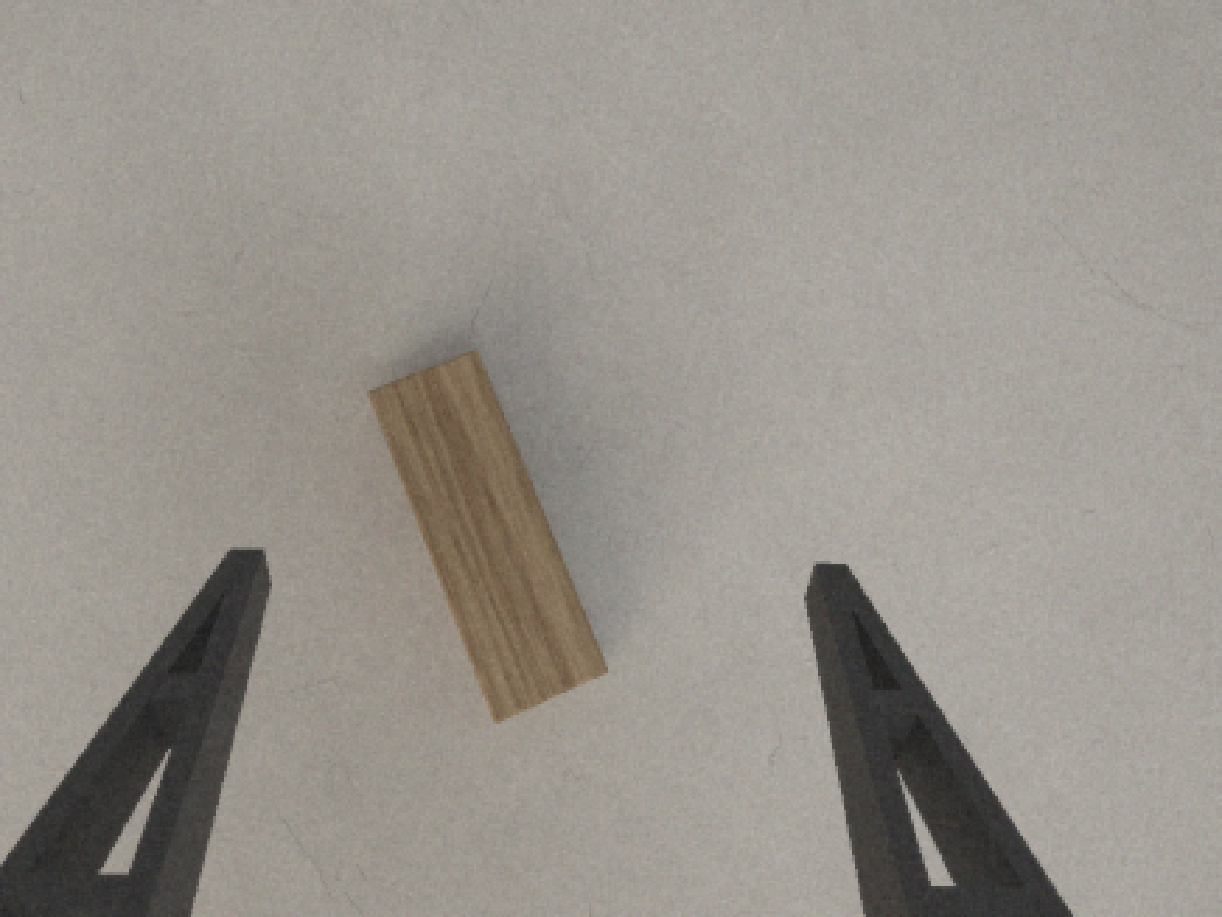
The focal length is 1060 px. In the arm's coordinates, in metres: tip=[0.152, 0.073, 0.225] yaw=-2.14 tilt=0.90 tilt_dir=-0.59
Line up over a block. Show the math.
Block: at (486, 537)
Going straight down, the gripper lands at: (518, 576)
Offset right in the image ≈ -0.009 m
Offset up in the image ≈ 0.011 m
Image right, in the arm's axes = (cos(yaw), sin(yaw)) = (cos(-2.14), sin(-2.14)) = (-0.539, -0.842)
Image up, in the arm's axes = (-sin(yaw), cos(yaw)) = (0.842, -0.539)
Move = offset right × image right + offset up × image up = -0.009 × (-0.539, -0.842) + 0.011 × (0.842, -0.539) = (0.014, 0.002) m
New position = tip + move = (0.152, 0.073) + (0.014, 0.002) = (0.166, 0.075) m
Length of the move = √(0.014² + 0.002²) = 0.014 m
Lined up before the move (within 0.02 m)? 0.014 < 0.02, so yes
